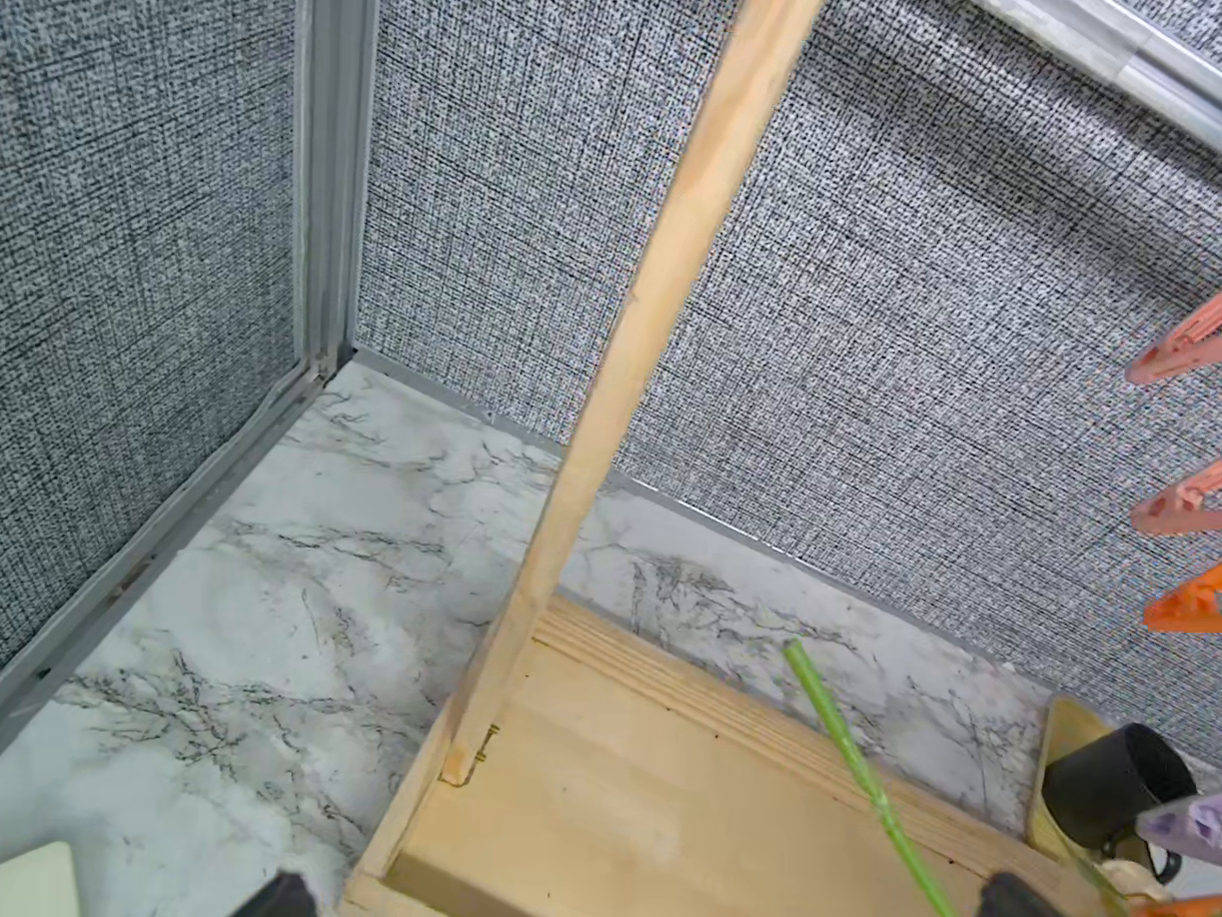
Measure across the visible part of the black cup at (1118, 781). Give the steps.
Physical span ~ 12.0 cm
Opposite edges: (1059, 826), (1169, 744)
Span in the image = sqrt((1169 - 1059)**2 + (826 - 744)**2) = 137 px
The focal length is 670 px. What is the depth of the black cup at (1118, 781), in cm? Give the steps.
Distance from the camera = focal length * physical span / span in the image = 670 * 12.0 / 137 = 58.7 cm
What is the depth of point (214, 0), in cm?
40.9
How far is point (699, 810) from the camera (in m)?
0.512
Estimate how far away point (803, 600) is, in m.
0.685
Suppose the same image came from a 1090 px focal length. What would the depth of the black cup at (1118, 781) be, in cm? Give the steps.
Distance from the camera = focal length * physical span / span in the image = 1090 * 12.0 / 137 = 95.5 cm
